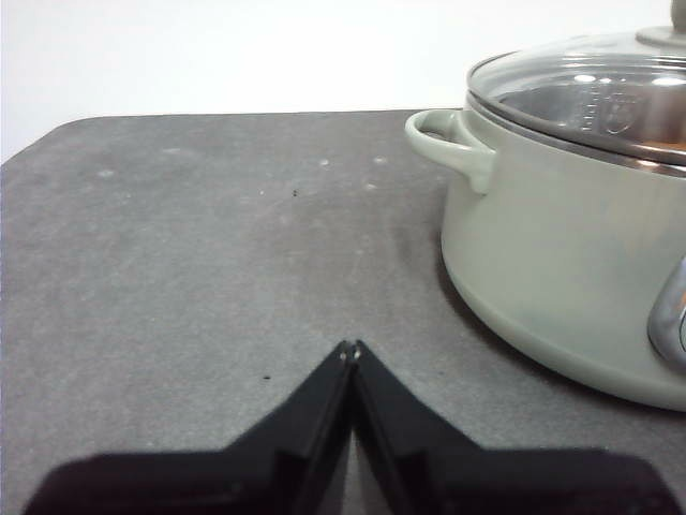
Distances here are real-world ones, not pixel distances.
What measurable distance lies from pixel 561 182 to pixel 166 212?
358 millimetres

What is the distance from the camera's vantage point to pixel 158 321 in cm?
32.1

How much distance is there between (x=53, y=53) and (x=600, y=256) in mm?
753

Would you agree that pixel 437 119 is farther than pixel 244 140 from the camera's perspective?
No

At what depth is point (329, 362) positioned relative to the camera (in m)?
0.113

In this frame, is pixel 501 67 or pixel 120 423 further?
pixel 501 67

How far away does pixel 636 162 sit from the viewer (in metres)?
0.191

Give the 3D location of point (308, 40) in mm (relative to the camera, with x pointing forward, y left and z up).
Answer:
(690, 61, 308)

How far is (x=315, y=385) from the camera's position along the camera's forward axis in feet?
0.333

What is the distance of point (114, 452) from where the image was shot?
0.247 meters

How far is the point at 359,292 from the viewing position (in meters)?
0.346

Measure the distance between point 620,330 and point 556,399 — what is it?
6.2 centimetres

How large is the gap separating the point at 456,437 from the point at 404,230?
344 millimetres

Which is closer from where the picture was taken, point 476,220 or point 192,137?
point 476,220

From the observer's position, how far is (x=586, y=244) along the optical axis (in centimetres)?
21.5

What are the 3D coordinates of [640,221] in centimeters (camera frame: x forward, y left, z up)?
(19.7, -11.6, 1.5)

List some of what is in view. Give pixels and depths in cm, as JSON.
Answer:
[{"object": "pot", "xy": [569, 269], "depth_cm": 22.5}]

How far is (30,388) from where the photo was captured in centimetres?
27.4
